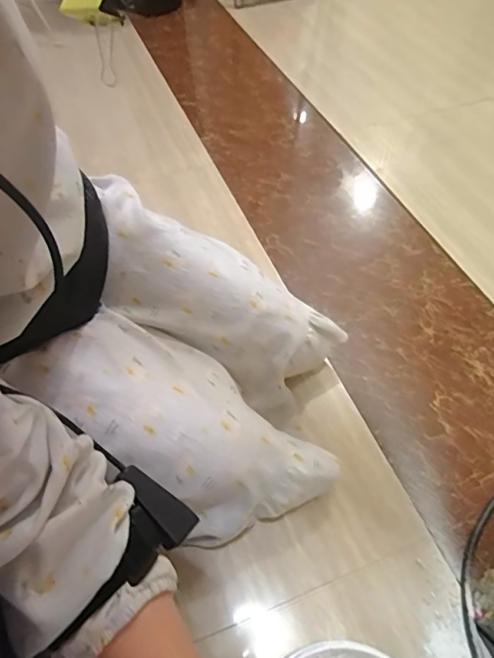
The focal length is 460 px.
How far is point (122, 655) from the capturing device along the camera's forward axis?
0.868 ft

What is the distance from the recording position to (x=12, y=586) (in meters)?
0.253

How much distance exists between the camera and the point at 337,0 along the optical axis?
149.2 centimetres

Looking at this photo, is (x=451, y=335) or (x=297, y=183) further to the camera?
(x=297, y=183)

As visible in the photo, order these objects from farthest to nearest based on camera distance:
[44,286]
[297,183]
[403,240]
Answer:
1. [297,183]
2. [403,240]
3. [44,286]

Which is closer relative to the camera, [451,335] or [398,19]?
[451,335]

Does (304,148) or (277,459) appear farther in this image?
(304,148)

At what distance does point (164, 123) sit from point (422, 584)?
1.013 m

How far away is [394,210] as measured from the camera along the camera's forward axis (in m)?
0.871

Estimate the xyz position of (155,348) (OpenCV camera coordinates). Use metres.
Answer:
(-0.097, 0.021, 0.481)

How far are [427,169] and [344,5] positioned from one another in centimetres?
87.2

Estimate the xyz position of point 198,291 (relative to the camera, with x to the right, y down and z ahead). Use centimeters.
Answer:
(-5.5, -4.2, 52.3)

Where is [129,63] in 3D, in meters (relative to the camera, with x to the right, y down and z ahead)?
(-0.291, -0.657, 1.162)

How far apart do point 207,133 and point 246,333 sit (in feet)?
2.133

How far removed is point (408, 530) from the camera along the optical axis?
20.62 inches

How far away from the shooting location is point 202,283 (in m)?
0.526

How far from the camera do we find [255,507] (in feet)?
1.630

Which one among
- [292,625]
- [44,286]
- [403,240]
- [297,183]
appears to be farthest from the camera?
[297,183]

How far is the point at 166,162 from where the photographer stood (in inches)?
38.27

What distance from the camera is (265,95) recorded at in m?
1.132

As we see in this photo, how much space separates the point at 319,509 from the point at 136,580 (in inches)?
12.35

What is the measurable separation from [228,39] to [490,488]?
1.313 m

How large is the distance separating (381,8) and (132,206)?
56.90 inches
